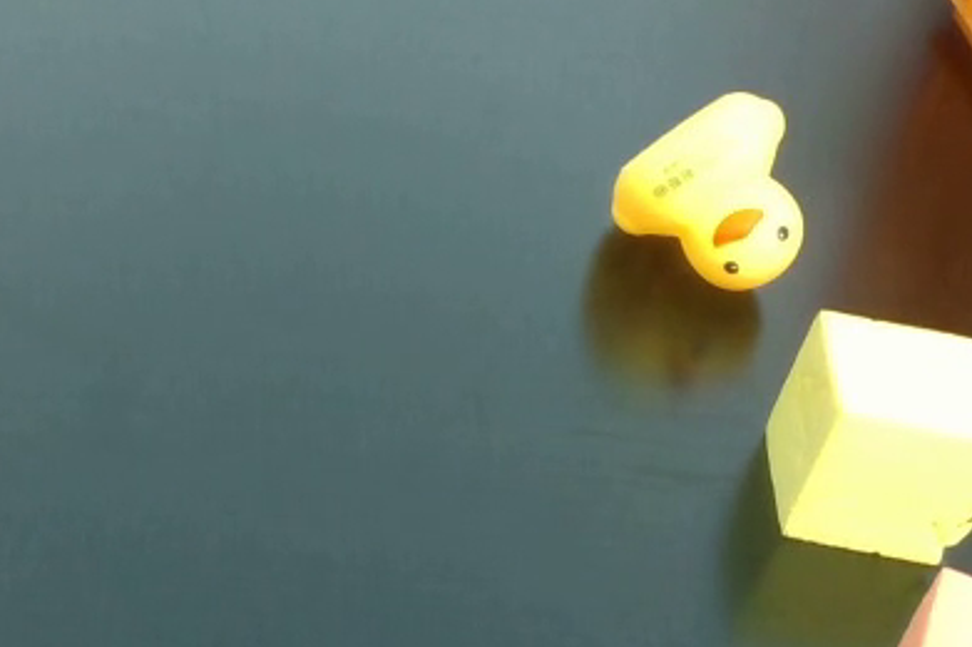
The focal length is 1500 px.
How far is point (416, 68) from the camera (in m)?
0.472
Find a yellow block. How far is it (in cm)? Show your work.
Location: (891, 439)
Opposite edges: (868, 550), (911, 328)
Apparent size = sqrt((911 - 868)^2 + (550 - 328)^2) = 226 px
Real size ≈ 5.0 cm
Distance = focal length * real size / apparent size = 1500 * 5.0 / 226 = 33.2 cm
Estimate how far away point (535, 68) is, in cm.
48.6
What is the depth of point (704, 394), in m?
0.368
